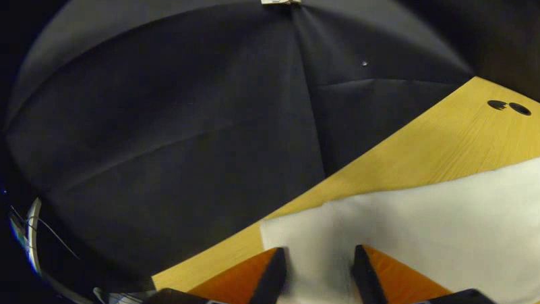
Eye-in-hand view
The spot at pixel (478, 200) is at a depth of 11.7 cm.
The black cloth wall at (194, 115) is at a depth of 47.3 cm.
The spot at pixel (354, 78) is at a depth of 48.9 cm.
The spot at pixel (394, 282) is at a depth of 7.6 cm.
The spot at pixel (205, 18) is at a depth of 35.9 cm.
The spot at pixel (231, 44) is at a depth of 41.5 cm.
